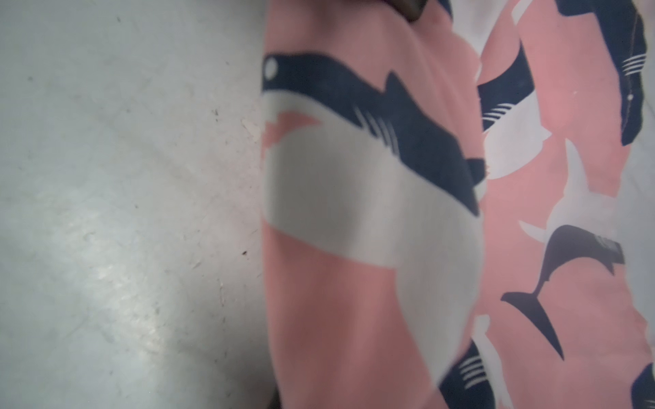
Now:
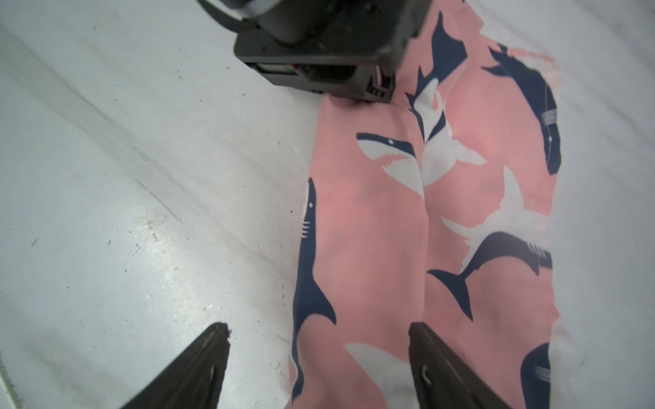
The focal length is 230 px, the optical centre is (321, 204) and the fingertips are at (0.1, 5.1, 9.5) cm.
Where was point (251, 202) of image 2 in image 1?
[156, 240]
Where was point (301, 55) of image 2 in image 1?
out of view
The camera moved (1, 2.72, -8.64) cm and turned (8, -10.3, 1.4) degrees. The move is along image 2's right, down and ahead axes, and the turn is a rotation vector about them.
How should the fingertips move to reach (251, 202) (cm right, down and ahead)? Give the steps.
Same point in image 1: (156, 240)
Lens distortion: small
With the camera's turn undone = (156, 240) rotated by (-8, 10.3, -1.4) degrees = (209, 272)
Parallax in y = 272 − 202 = 70 px
Pixels from centre = 272 − 204 = 68 px
Depth = (focal length × move down − pixels from centre × move ahead) / parallax = (230 × 2.72 − 68 × (-8.64)) / 70 = (625.6 − (-587.52)) / 70 = 1213.12 / 70 = 17.3 cm
Right of the camera = (x − centre x) × depth / focal length = (251 − 321) × 17.3 / 230 = -5.3 cm
Down from the camera = (y − centre y) × depth / focal length = (202 − 204) × 17.3 / 230 = -0.2 cm
From the fingertips = (right, down, depth) − fingertips = (-5.3, -0.2, 17.3) − (0.1, 5.1, 9.5) = (-5.4, -5.3, 7.8) cm
Is that point where the fingertips would close? no
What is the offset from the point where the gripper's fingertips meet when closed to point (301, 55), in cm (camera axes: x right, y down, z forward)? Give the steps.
Same point in image 1: out of view, so can't triangulate
Depth ≈ 10.3 cm
Right of the camera ≈ -0.9 cm
Down from the camera ≈ -6.3 cm
From the fingertips = (right, down, depth) − fingertips = (-0.9, -6.3, 10.3) − (0.1, 5.1, 9.5) = (-1.0, -11.4, 0.8) cm
Is that point where the fingertips would close? no
